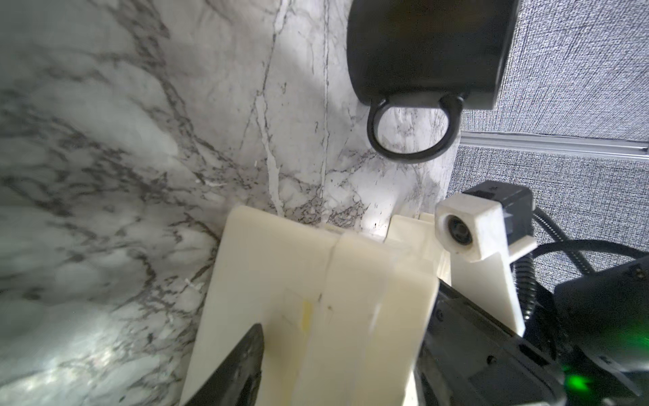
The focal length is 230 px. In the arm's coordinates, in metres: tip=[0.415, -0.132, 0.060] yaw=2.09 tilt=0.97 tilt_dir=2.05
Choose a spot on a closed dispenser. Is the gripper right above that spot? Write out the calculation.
Closed dispenser: pixel (316, 298)
Where the gripper would land: (249, 278)
Gap right in the picture ≈ -0.004 m
Gap up in the picture ≈ 0.022 m, after correcting for the viewing angle (in raw pixels, the point is below the landing spot)
Picture right, in the arm's axes = (cos(yaw), sin(yaw)) = (cos(2.09), sin(2.09)) = (-0.496, 0.868)
Picture up, in the arm's axes = (-sin(yaw), cos(yaw)) = (-0.868, -0.496)
Move = gap right · picture right + gap up · picture up = -0.004 · (-0.496, 0.868) + 0.022 · (-0.868, -0.496) = (-0.017, -0.014) m
Goal = tip + move = (0.415, -0.132) + (-0.017, -0.014) = (0.398, -0.146) m
Length of the move = √((-0.017)² + (-0.014)²) = 0.022 m
Lined up (within 0.02 m)? 0.022 ≥ 0.02, so no
